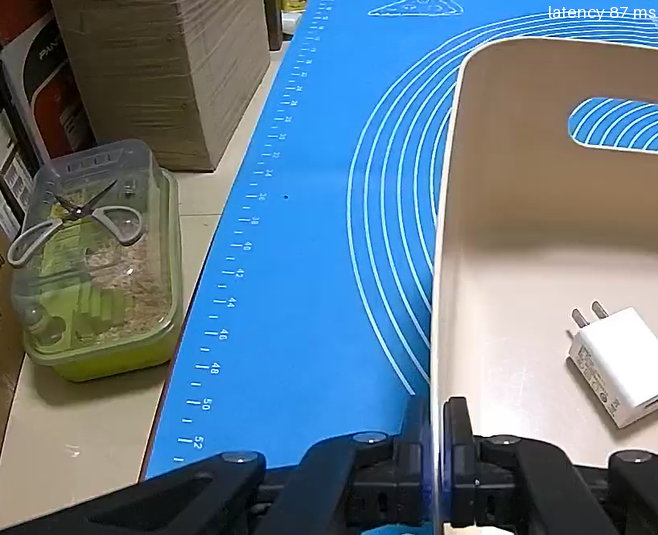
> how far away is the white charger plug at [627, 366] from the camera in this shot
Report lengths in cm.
23.8
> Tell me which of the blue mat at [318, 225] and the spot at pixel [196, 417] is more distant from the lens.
blue mat at [318, 225]
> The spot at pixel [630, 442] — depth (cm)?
24.0
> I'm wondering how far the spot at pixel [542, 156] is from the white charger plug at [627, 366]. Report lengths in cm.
11.5
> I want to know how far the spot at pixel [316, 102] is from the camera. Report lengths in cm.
42.8
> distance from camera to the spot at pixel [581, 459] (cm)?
23.9
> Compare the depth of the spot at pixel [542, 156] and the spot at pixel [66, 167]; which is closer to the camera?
spot at pixel [542, 156]
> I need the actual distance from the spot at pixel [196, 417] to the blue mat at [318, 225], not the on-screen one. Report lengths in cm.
13.2
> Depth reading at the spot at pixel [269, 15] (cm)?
128.8
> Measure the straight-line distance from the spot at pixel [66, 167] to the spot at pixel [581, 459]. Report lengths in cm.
84.5
